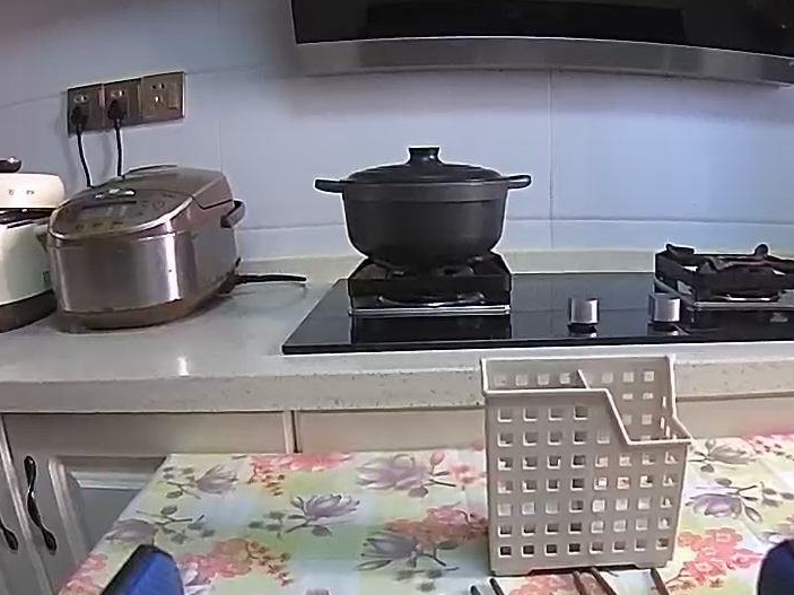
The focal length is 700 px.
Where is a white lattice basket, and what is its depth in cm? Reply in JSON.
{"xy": [584, 435], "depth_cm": 46.6}
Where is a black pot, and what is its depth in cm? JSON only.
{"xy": [420, 211], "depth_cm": 86.6}
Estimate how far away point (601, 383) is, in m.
0.536
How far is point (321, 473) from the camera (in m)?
0.676
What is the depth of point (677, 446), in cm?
46.8
